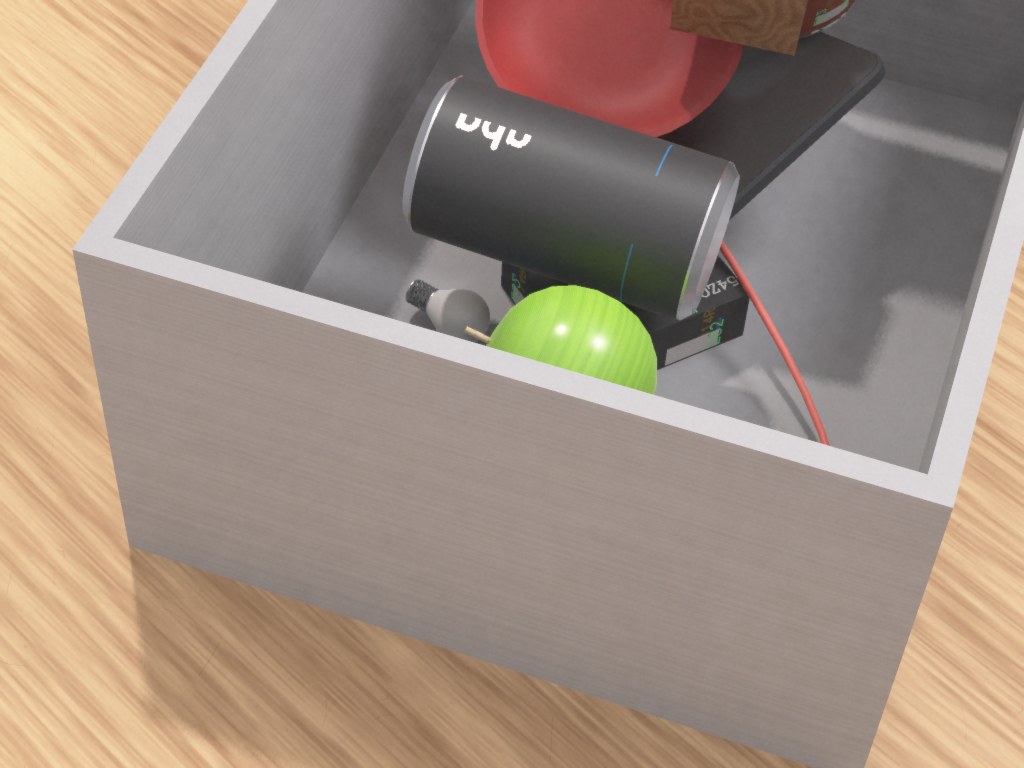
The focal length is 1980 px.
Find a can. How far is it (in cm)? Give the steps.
Location: (569, 196)
Edge pixels: (414, 144), (719, 245)
Apparent size = √((719 − 414)² + (245 − 144)²) = 321 px
True size ≈ 12.4 cm
Depth = focal length × true size ÷ apparent size = 1980 × 12.4 ÷ 321 = 76.5 cm
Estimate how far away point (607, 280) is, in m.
0.772
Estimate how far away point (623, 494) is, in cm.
65.8
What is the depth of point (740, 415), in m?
0.844
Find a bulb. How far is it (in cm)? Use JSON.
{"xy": [450, 309], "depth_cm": 84.8}
